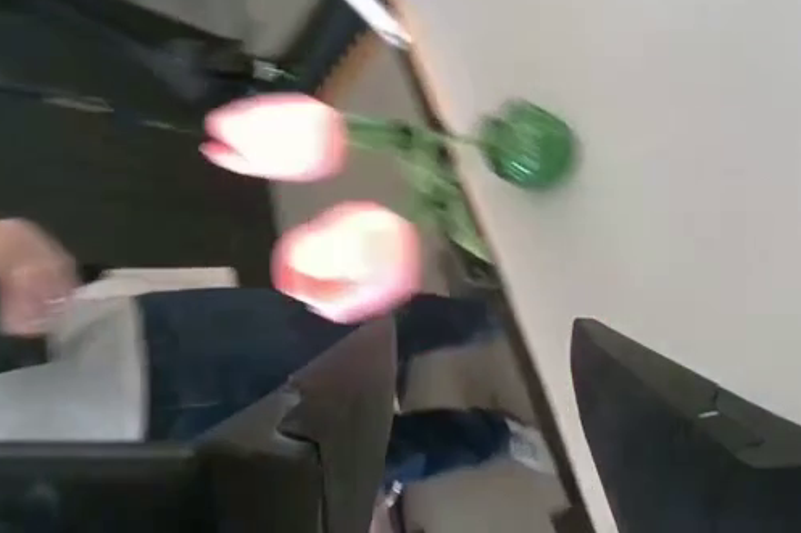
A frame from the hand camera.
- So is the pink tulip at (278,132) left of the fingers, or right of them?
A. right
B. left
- B
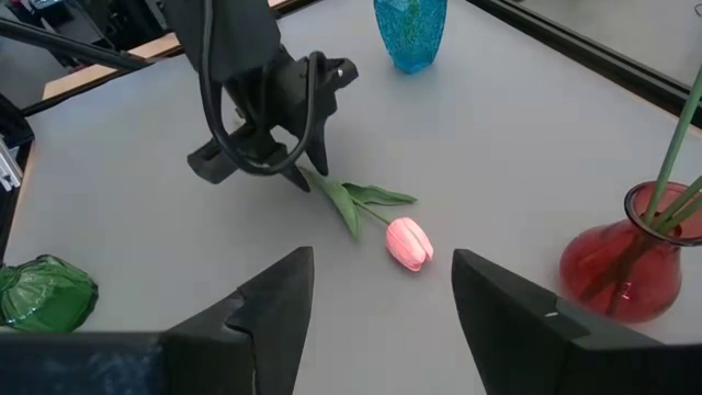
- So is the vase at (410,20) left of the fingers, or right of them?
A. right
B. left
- A
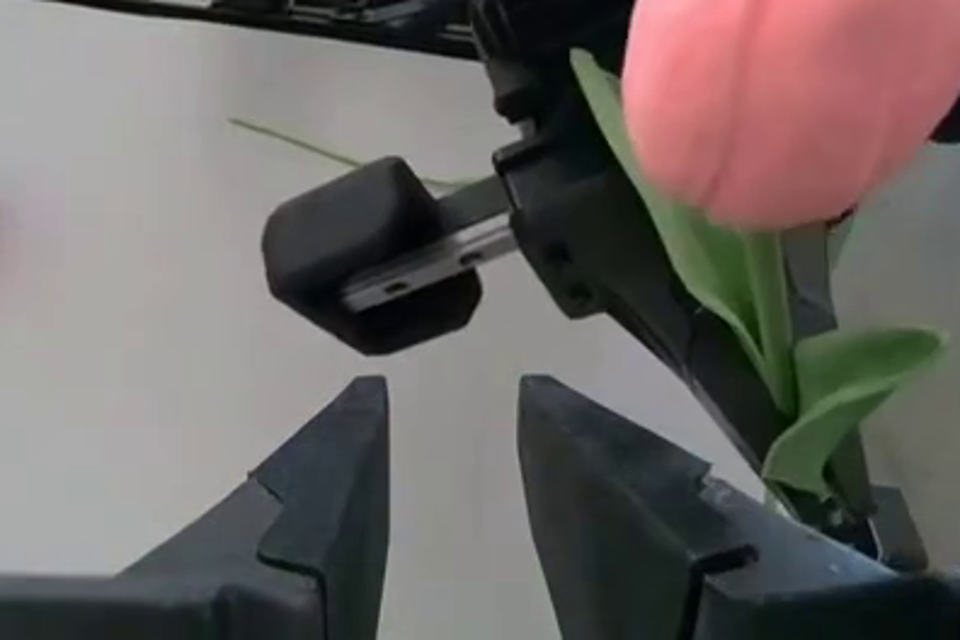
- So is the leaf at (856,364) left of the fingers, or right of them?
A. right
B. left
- A
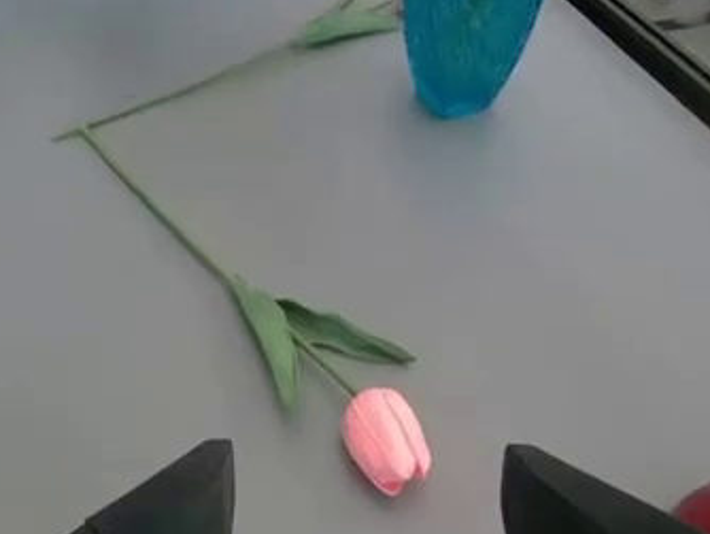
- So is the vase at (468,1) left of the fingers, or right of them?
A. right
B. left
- A
